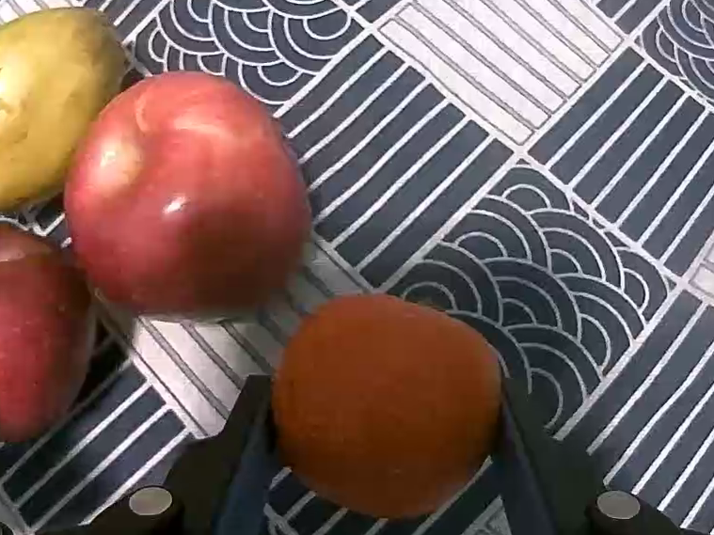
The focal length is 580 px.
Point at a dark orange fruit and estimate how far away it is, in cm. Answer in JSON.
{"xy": [384, 389], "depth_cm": 9.7}
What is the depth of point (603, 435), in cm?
16.2
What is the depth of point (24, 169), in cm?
16.1
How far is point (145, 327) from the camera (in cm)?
18.2
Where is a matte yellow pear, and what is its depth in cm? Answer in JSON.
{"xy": [28, 88], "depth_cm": 15.1}
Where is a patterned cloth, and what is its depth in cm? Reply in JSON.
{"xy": [608, 148], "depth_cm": 19.8}
